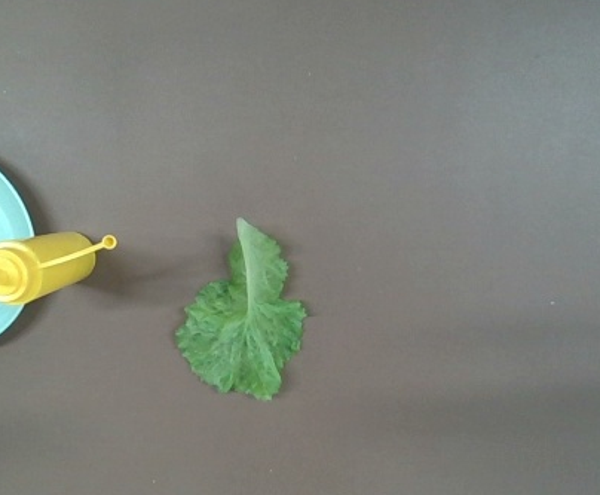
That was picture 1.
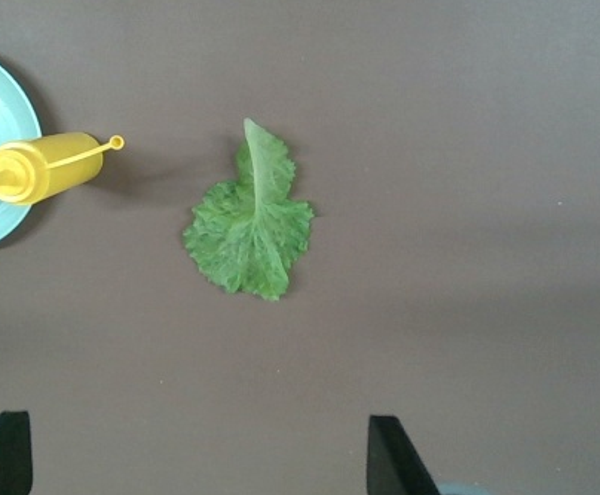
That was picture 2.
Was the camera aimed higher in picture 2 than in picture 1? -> no
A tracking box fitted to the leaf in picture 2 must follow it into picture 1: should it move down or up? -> down
